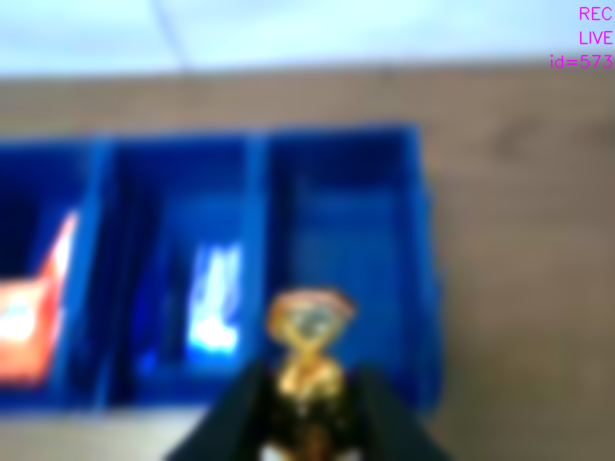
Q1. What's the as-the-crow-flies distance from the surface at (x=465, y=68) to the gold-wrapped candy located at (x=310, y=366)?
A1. 0.372 m

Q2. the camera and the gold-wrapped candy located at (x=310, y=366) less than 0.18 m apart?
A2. yes

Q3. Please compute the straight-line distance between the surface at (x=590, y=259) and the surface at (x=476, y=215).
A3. 0.089 m

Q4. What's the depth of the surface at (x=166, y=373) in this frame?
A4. 0.271 m

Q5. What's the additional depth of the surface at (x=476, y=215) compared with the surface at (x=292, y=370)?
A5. 0.242 m

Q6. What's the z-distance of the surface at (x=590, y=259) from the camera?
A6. 0.305 m

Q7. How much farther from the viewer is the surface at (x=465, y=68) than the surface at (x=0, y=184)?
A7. 0.080 m

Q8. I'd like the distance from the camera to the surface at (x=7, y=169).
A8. 0.292 m

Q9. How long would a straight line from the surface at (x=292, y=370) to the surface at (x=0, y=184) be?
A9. 0.308 m

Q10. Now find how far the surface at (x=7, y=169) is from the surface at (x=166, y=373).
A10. 0.178 m

